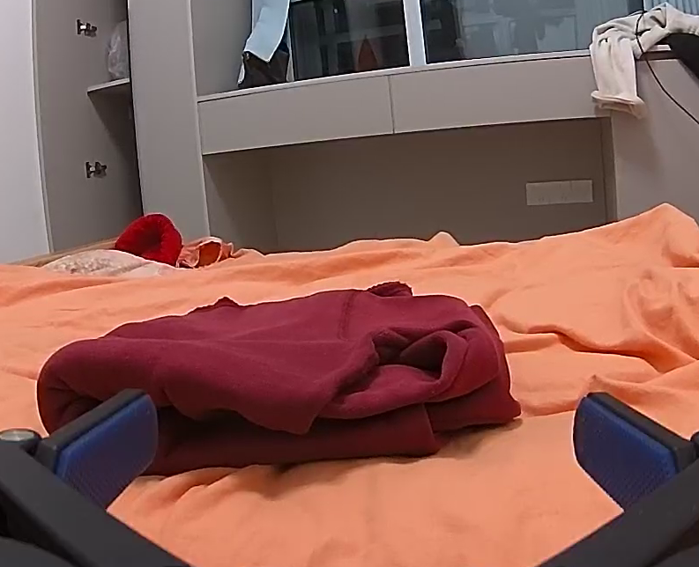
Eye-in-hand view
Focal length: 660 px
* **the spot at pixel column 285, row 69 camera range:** 239.5 cm
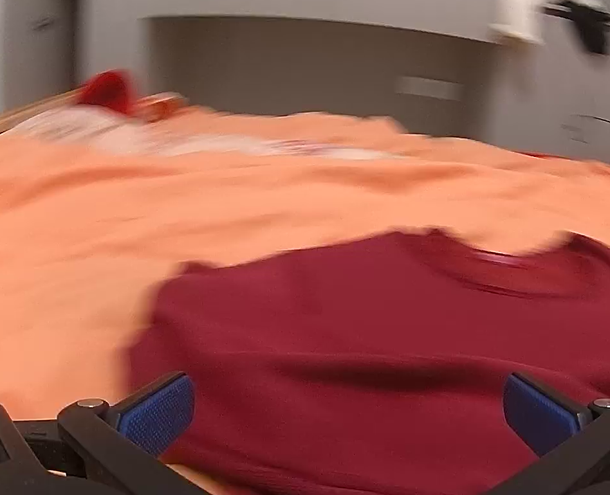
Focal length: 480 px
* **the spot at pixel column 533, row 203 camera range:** 49.0 cm
